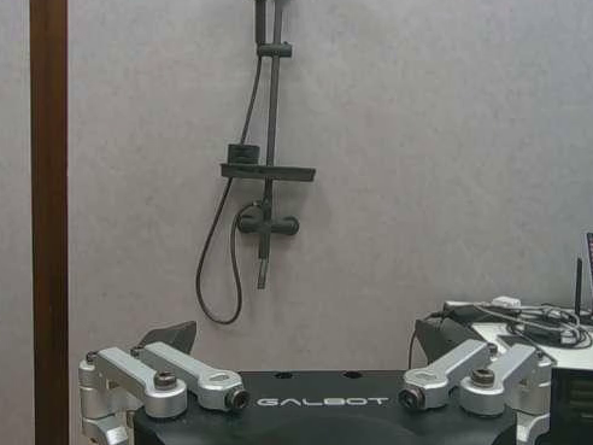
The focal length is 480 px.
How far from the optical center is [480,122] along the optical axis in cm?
147.3

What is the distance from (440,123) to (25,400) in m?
1.62

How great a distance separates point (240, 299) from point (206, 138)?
518 mm

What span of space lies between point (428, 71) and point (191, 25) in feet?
2.45

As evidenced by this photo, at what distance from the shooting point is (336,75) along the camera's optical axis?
4.817 ft

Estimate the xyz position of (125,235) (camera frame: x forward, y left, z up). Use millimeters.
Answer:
(1530, 555, -44)

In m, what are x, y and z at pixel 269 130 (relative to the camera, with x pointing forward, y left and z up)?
(1.431, 0.082, 0.276)

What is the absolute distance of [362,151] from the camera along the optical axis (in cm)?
148.9

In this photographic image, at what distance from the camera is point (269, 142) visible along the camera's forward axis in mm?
1432

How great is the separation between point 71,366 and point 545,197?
161.0 centimetres

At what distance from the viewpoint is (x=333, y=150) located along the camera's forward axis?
1491 mm

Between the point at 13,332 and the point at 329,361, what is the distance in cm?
106.8

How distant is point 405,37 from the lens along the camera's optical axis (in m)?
1.45

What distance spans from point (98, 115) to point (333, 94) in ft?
2.46

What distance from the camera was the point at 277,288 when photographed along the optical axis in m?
1.54

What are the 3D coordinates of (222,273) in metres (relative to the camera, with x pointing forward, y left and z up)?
(1.535, 0.240, -0.164)

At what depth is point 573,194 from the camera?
1487 millimetres

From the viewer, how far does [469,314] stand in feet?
4.21
